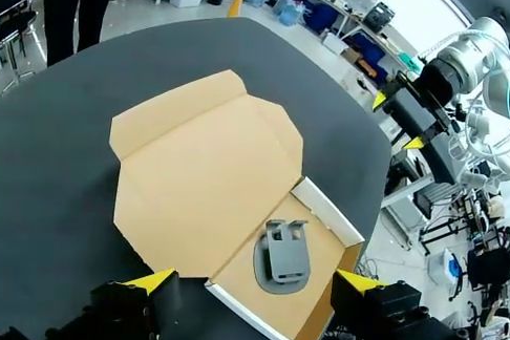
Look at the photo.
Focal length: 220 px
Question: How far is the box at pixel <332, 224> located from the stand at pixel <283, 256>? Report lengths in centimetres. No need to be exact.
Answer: 11 cm

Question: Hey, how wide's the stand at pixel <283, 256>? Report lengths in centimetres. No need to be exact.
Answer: 7 cm

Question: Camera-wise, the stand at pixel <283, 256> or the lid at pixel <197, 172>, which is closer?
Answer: The lid

